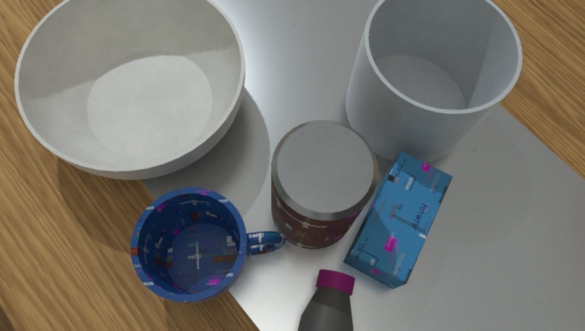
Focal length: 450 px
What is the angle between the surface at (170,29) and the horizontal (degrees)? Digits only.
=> 47
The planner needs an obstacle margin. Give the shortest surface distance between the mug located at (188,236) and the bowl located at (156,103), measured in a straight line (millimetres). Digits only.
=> 23
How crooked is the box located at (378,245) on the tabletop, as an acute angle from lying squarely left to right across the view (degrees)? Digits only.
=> 62
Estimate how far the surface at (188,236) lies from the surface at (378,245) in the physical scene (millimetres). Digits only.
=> 162
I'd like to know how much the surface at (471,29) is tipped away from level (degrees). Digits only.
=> 90
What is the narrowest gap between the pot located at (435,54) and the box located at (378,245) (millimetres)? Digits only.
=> 8
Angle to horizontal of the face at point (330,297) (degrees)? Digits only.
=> 21
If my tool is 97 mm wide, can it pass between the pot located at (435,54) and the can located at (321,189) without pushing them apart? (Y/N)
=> N
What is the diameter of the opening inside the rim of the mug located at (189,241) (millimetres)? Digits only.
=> 73
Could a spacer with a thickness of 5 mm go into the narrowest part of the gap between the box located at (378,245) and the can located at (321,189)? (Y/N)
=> Y
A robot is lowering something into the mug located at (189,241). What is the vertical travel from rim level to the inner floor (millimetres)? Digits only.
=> 67
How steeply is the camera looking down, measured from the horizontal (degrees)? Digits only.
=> 69
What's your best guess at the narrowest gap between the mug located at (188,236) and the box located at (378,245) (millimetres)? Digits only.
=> 52
